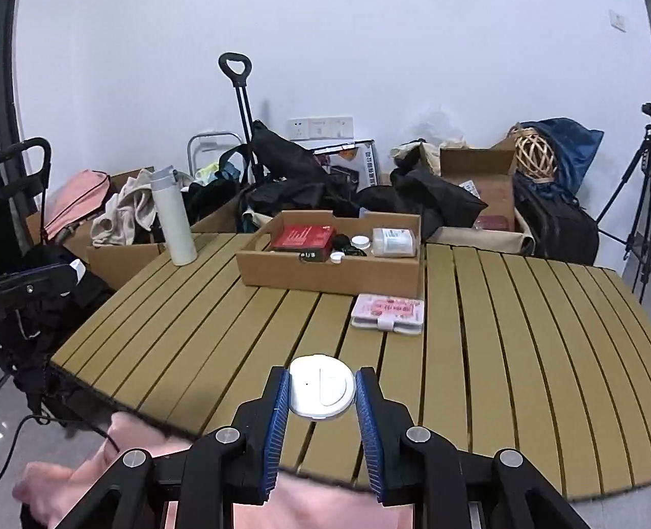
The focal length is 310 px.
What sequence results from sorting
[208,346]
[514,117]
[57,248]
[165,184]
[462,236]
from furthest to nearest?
[514,117] > [57,248] > [462,236] > [165,184] > [208,346]

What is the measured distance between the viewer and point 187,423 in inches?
12.29

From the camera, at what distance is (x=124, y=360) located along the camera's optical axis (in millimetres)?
411

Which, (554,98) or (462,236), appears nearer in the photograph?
(462,236)

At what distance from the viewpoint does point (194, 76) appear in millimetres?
1094

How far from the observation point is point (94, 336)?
0.464 m

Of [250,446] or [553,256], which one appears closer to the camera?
[250,446]

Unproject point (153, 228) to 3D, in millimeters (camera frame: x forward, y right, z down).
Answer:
(824, -504, -116)

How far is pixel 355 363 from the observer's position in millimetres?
391

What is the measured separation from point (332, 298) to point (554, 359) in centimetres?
36.8

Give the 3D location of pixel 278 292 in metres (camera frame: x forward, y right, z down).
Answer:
(0.541, -0.082, 0.048)

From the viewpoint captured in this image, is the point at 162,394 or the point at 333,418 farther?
the point at 162,394

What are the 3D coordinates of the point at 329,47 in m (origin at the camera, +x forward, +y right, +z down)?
(0.954, 0.017, -0.801)

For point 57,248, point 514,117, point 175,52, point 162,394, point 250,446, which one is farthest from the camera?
point 175,52

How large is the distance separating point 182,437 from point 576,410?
49.1 centimetres

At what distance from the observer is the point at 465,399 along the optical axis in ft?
1.059

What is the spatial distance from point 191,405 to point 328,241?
404mm

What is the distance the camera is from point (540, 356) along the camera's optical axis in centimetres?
36.1

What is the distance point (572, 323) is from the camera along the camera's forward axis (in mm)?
405

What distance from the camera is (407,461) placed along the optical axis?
0.066 m

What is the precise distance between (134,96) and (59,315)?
1121 mm

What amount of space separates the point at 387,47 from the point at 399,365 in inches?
41.52

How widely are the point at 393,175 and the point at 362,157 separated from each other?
0.125m
